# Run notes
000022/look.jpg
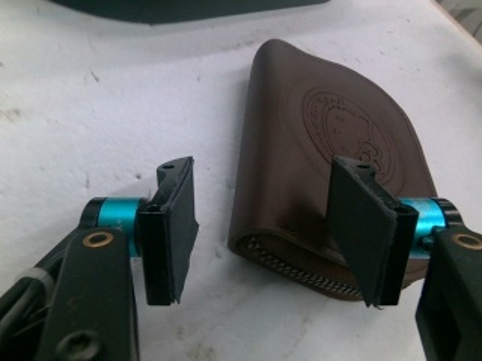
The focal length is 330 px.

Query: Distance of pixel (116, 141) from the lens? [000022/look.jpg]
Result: 4.7 inches.
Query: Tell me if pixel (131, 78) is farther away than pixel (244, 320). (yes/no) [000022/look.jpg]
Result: Yes.
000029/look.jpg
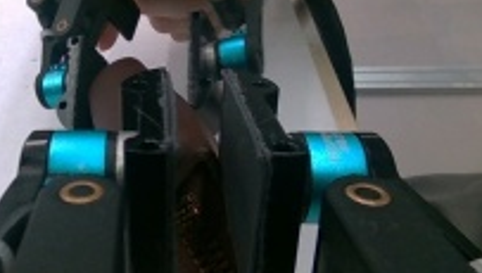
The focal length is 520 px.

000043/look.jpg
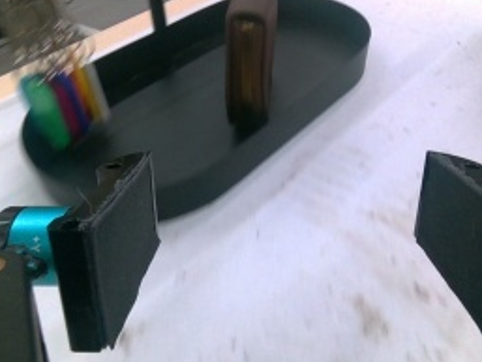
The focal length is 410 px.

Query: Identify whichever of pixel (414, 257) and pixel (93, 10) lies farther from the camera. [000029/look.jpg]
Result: Pixel (93, 10).
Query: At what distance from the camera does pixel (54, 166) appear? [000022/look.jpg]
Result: 4.1 inches.
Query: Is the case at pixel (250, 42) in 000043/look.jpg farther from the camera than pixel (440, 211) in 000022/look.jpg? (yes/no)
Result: Yes.
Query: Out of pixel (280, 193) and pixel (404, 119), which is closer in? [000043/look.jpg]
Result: Pixel (280, 193).
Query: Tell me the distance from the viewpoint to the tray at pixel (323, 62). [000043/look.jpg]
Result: 14.0 inches.
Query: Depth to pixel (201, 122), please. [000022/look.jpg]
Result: 5.6 inches.
